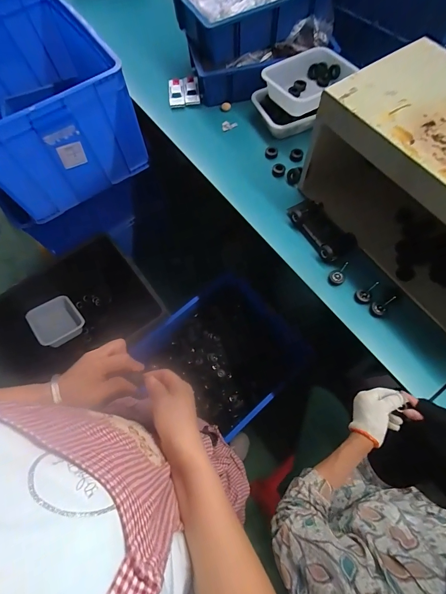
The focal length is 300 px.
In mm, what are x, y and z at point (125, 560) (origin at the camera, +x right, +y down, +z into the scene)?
(-54, 146, 164)

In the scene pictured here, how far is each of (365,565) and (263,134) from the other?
989 mm

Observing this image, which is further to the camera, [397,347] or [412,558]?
[397,347]

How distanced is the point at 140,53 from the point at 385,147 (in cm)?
89.6

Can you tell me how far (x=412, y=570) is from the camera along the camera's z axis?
1.197 ft

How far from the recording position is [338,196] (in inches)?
31.98

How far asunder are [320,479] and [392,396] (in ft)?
0.695

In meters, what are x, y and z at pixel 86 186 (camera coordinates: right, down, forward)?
(-0.469, -0.381, 1.020)

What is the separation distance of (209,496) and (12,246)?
1833 mm

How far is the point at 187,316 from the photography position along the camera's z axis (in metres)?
1.224

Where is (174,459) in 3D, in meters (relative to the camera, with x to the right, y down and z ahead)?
(-0.055, 0.187, 0.341)

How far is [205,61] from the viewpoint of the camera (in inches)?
35.01

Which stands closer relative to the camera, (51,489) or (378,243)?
(51,489)

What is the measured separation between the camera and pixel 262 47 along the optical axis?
0.890m

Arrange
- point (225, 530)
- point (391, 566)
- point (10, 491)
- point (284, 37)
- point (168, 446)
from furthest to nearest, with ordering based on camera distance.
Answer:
point (284, 37), point (391, 566), point (168, 446), point (225, 530), point (10, 491)

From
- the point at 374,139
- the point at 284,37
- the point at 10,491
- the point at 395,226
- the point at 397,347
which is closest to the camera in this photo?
the point at 10,491

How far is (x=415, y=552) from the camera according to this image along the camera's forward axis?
39.3 centimetres

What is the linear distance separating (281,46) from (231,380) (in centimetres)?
115.0

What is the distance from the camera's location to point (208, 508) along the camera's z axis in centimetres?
31.7

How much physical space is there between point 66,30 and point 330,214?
1076mm

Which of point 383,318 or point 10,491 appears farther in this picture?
point 383,318

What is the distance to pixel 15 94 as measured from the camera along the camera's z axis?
1.047 meters

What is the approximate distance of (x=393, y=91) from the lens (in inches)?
22.98
